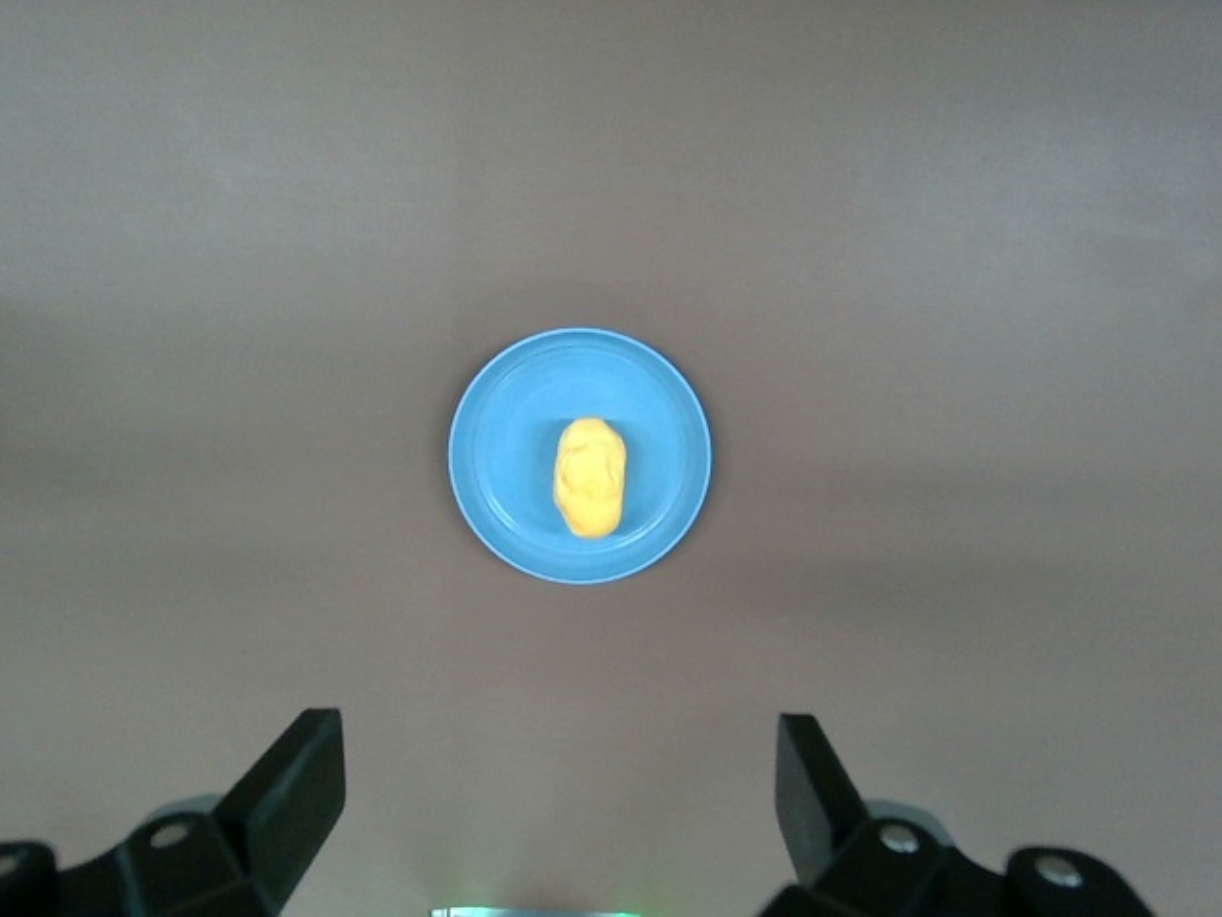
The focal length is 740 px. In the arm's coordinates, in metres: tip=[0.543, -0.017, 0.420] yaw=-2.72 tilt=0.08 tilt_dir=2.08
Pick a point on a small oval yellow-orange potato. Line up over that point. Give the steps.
Small oval yellow-orange potato: at (592, 453)
Spot straight below the gripper: (591, 442)
Gap right in the image ≈ 0.001 m
Gap up in the image ≈ -0.007 m
Image right, in the arm's axes = (cos(yaw), sin(yaw)) = (cos(-2.72), sin(-2.72)) = (-0.912, -0.409)
Image up, in the arm's axes = (-sin(yaw), cos(yaw)) = (0.409, -0.912)
Move = gap right × image right + gap up × image up = 0.001 × (-0.912, -0.409) + (-0.007) × (0.409, -0.912) = (-0.004, 0.006) m
Target = tip + move = (0.543, -0.017) + (-0.004, 0.006) = (0.539, -0.011) m
Length of the move = √((-0.004)² + 0.006²) = 0.007 m
Already lined up (within 0.02 m)? 0.007 < 0.02, so yes
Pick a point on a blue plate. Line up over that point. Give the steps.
Blue plate: at (558, 377)
Spot straight below the gripper: (591, 442)
Gap right in the image ≈ -0.024 m
Gap up in the image ≈ 0.044 m
Image right, in the arm's axes = (cos(yaw), sin(yaw)) = (cos(-2.72), sin(-2.72)) = (-0.912, -0.409)
Image up, in the arm's axes = (-sin(yaw), cos(yaw)) = (0.409, -0.912)
Move = gap right × image right + gap up × image up = -0.024 × (-0.912, -0.409) + 0.044 × (0.409, -0.912) = (0.040, -0.030) m
Target = tip + move = (0.543, -0.017) + (0.040, -0.030) = (0.583, -0.047) m
Length of the move = √(0.040² + (-0.030)²) = 0.050 m
Already lined up (within 0.02 m)? 0.050 ≥ 0.02, so no
